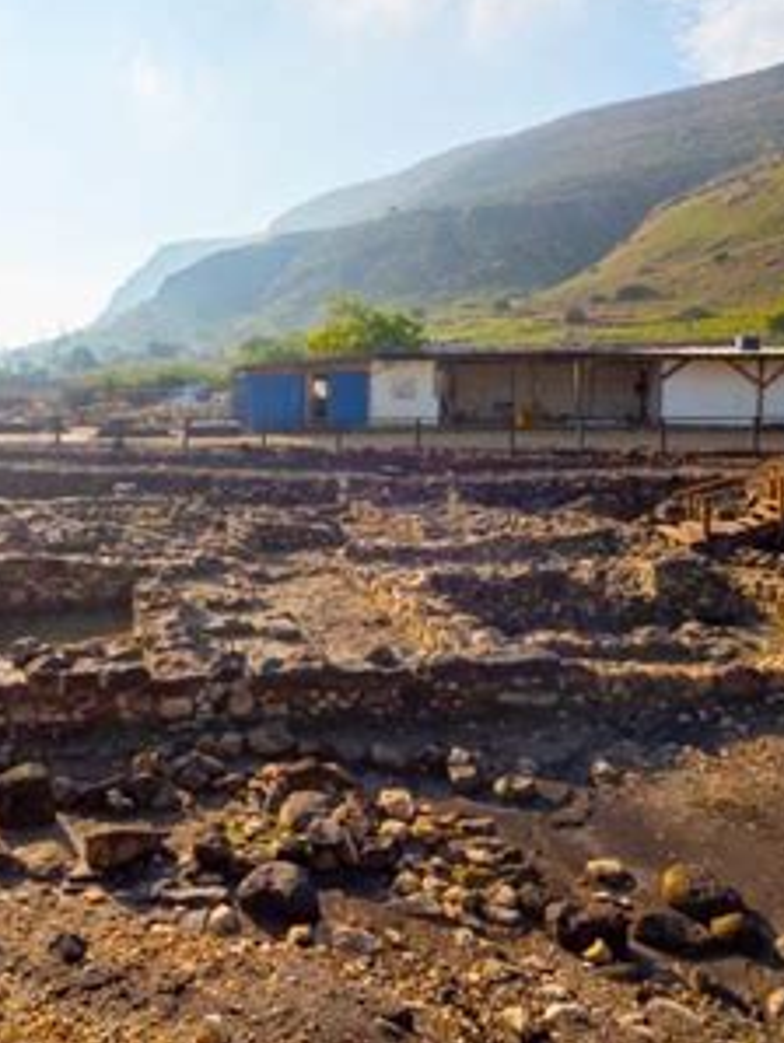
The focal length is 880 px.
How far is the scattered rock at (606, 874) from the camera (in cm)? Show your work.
Endpoints: (584, 871), (636, 878)
True size ≈ 38.3 cm
Size in the image = √((636 - 584)² + (878 - 871)²) = 52 px
Distance from the camera = focal length × true size / size in the image = 880 × 38.3 / 52 = 648.2 cm
